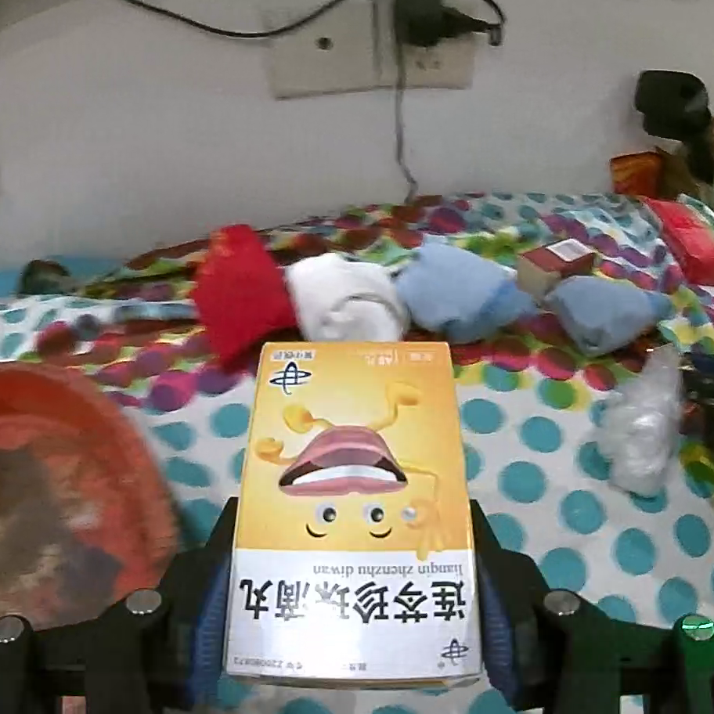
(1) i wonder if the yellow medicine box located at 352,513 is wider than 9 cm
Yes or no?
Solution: No
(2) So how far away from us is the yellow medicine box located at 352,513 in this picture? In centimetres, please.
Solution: 9.8
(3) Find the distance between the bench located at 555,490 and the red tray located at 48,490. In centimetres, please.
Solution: 26.9
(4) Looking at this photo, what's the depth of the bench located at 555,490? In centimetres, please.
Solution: 21.7
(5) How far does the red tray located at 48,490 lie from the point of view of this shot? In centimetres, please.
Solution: 22.3
